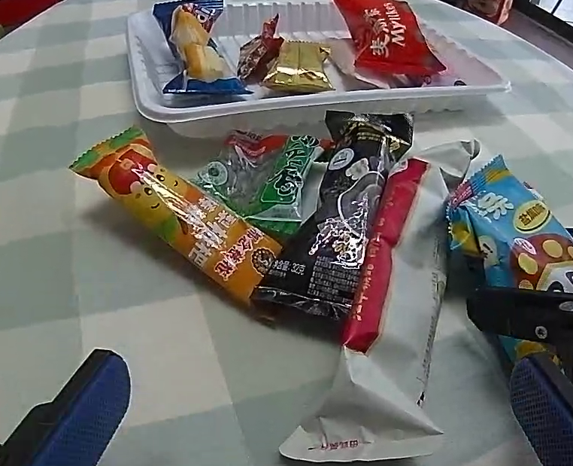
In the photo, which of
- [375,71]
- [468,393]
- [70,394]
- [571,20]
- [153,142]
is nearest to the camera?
[70,394]

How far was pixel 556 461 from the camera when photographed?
7.7cm

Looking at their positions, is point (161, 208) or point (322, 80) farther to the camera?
point (322, 80)

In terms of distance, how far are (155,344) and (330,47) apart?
0.291 meters

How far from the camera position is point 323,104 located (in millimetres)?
266

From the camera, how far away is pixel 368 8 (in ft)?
1.091

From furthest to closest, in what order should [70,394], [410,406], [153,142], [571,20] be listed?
[571,20], [153,142], [410,406], [70,394]

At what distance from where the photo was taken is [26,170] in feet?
0.831

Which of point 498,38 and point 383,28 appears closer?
point 383,28

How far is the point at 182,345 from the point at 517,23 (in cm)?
256.6

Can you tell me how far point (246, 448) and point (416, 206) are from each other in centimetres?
12.0

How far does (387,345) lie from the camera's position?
154mm

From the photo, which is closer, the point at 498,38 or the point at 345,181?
the point at 345,181

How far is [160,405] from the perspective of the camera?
162 millimetres

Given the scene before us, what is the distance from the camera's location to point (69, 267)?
205 mm

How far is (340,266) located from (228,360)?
58mm

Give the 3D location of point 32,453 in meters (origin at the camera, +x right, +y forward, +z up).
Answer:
(-0.046, 0.068, -0.040)

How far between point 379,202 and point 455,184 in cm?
4.2

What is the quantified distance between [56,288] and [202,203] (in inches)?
3.14

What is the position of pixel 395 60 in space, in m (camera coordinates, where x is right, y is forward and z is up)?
(0.079, 0.320, 0.127)

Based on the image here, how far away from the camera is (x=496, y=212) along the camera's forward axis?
193mm

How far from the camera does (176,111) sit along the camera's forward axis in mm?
242

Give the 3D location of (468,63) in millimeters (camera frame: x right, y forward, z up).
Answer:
(152, 355, 144)
